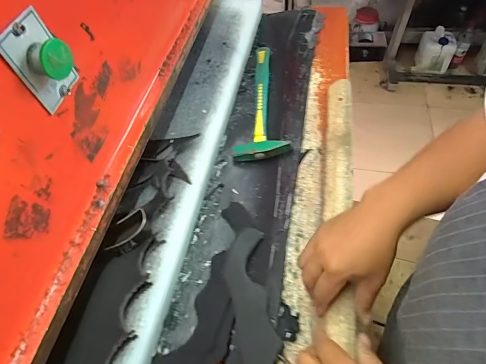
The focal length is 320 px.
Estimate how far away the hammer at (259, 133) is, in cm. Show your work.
Edge pixels: (257, 49), (280, 154)
Actual size across the line of sight ≈ 21.1 cm
Size in pixels = √((280 − 257)² + (154 − 49)²) = 107 px
Depth = focal length × actual size / size in pixels = 320 × 21.1 / 107 = 63.1 cm
